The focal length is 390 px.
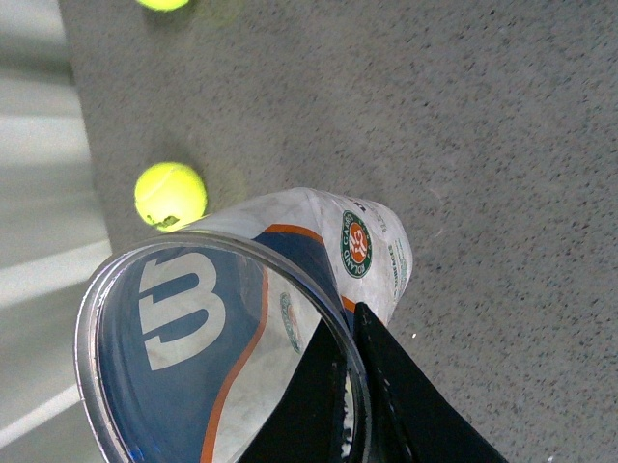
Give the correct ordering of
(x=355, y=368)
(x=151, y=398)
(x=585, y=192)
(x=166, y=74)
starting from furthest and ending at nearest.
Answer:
(x=166, y=74)
(x=585, y=192)
(x=151, y=398)
(x=355, y=368)

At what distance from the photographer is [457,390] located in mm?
314

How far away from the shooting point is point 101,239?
0.503 meters

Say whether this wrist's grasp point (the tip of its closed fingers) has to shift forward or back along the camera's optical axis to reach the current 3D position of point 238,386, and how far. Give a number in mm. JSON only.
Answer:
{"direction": "forward", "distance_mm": 22}

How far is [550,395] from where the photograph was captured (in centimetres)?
28.0

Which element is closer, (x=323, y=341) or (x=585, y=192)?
(x=323, y=341)

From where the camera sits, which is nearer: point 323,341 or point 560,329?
point 323,341

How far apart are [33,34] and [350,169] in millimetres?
412

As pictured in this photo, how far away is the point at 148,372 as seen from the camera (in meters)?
0.111

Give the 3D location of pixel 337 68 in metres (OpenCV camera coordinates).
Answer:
(0.024, -0.136, 0.311)

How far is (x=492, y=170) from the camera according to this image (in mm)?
269

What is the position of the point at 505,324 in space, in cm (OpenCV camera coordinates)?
(14.7, 6.5, 28.5)

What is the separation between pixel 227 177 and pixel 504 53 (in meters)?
0.258

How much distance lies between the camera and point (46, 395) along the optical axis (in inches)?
17.08

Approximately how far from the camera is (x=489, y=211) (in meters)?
0.276

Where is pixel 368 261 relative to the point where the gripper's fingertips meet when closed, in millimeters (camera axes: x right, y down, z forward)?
(15, -11, 53)

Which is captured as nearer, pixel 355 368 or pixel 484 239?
pixel 355 368

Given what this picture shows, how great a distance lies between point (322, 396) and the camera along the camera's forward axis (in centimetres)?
6.7

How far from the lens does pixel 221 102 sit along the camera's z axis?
0.373 metres

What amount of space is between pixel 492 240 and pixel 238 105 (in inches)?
9.89

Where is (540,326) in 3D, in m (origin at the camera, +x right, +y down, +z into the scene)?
(0.167, 0.064, 0.275)

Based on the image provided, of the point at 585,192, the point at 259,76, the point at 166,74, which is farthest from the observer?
the point at 166,74

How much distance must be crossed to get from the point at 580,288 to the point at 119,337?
0.923ft

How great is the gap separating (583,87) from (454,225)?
0.116 meters

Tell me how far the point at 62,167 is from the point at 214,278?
44.8 centimetres

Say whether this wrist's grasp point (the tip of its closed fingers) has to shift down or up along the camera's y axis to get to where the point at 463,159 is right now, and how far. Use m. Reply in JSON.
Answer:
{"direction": "up", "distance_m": 0.077}

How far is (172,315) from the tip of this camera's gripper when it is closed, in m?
0.054
